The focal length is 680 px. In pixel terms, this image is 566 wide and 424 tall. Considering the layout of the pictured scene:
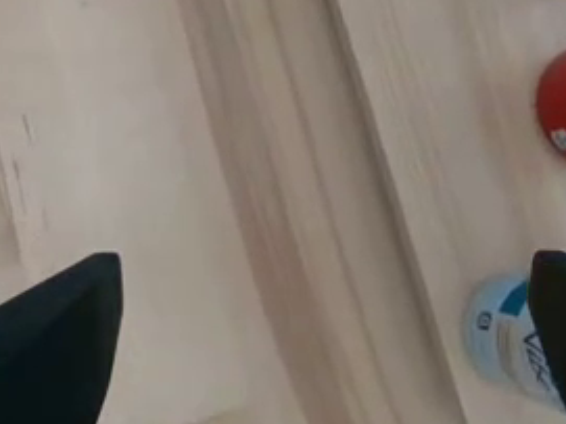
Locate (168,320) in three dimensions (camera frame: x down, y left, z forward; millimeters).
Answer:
(55, 59, 354)

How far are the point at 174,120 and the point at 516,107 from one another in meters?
0.179

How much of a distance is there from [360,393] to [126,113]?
19.5 centimetres

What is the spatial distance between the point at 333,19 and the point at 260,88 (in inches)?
2.31

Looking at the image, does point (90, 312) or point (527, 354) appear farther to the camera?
point (527, 354)

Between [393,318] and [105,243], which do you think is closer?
[105,243]

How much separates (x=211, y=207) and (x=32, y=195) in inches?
3.61

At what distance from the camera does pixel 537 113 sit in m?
0.350

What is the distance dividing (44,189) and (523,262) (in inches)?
9.67

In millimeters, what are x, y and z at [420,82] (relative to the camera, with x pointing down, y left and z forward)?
(-66, -70, 340)

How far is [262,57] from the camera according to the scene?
368mm

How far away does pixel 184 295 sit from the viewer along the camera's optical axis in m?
0.356

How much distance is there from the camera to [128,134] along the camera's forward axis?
0.352 meters

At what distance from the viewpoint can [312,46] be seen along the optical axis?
1.227 feet

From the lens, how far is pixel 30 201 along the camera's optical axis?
1.118 feet

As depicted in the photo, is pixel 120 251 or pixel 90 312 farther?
pixel 120 251

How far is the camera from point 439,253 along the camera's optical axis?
34.0 cm

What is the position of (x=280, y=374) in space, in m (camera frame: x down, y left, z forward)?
(0.085, 0.001, 0.365)

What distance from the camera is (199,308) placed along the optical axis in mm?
358

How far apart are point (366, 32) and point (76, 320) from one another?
278 millimetres

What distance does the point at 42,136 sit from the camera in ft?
1.125

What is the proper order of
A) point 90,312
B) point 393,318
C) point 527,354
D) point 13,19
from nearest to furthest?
1. point 90,312
2. point 527,354
3. point 13,19
4. point 393,318

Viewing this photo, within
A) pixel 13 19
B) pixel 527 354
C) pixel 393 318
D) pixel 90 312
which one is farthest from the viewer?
pixel 393 318
